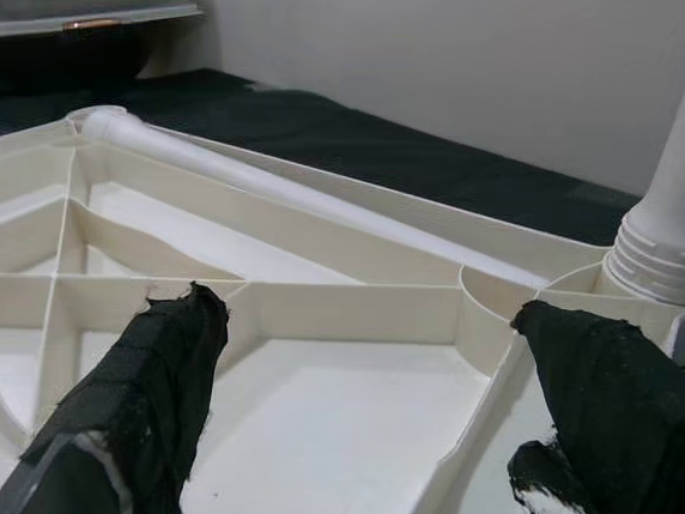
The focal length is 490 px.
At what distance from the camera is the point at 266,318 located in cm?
24.5

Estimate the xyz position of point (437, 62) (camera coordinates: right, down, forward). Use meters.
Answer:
(0.104, -0.212, 0.532)

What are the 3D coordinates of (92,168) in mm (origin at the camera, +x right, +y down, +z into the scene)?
(-206, -73, 402)

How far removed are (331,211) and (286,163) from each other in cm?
6.1

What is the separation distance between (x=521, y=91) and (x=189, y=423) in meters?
0.481

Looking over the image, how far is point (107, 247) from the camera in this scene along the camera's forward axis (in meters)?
0.314

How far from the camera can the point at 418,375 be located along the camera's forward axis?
8.84 inches

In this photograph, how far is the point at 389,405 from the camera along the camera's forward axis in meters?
0.210

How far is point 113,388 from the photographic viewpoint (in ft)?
0.215

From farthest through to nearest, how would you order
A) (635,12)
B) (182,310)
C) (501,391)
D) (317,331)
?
(635,12) > (317,331) > (501,391) > (182,310)

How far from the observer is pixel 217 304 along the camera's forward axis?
10.1 centimetres

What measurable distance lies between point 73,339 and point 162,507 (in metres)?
0.199

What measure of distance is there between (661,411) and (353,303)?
177mm

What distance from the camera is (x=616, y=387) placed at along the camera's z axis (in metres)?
0.075

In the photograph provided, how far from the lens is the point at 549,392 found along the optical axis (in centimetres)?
9.3

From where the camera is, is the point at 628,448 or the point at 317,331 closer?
the point at 628,448

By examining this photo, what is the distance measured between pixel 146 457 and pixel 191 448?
16mm

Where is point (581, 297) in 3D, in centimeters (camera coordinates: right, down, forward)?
(11.5, 2.0, 23.4)

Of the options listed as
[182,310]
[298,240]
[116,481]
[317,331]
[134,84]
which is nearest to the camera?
[116,481]

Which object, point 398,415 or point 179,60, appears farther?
point 179,60

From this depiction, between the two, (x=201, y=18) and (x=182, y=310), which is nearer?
(x=182, y=310)

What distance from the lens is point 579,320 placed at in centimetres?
8.9

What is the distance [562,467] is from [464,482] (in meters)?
0.093
